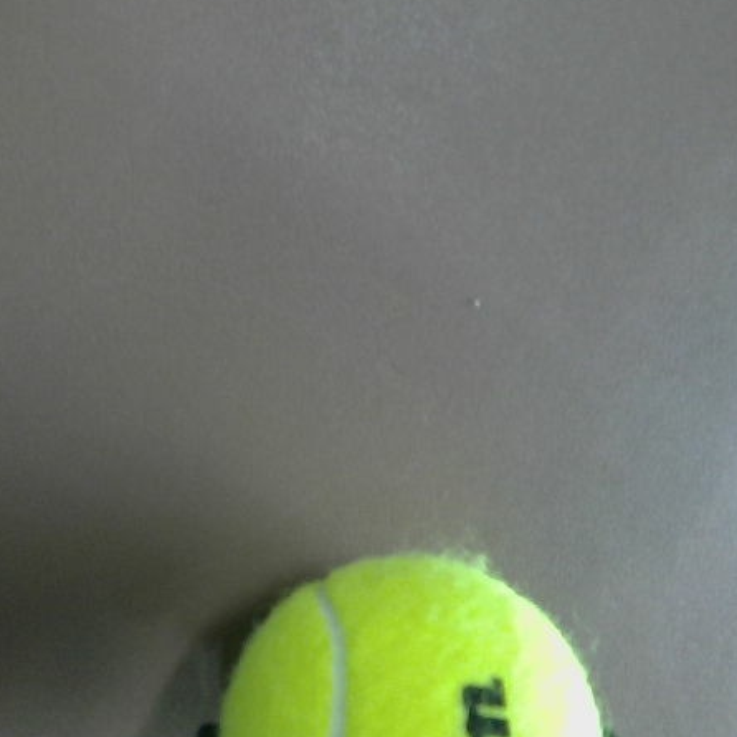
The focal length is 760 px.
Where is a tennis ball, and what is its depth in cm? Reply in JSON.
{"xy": [407, 646], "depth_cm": 12.4}
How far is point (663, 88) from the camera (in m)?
0.17
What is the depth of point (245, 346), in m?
0.15
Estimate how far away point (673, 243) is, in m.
0.17
